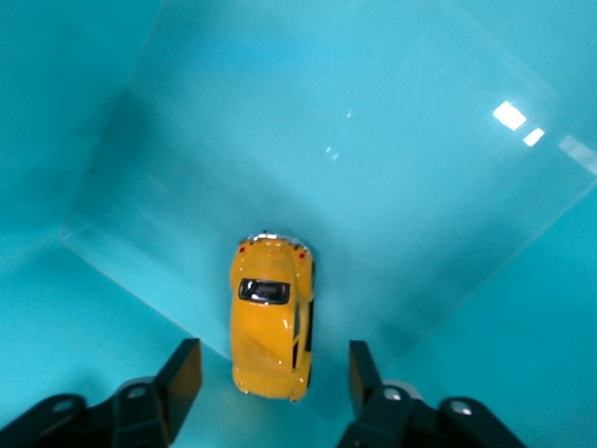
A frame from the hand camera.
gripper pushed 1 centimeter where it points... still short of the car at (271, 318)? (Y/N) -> Y
